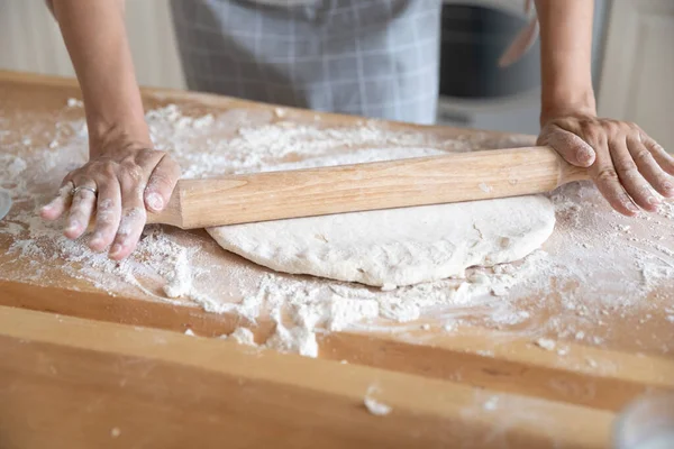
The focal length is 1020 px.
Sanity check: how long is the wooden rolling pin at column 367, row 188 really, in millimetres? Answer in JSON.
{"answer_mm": 401}
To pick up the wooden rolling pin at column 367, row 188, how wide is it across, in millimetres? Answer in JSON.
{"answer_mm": 40}
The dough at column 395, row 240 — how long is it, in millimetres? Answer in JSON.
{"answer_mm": 293}
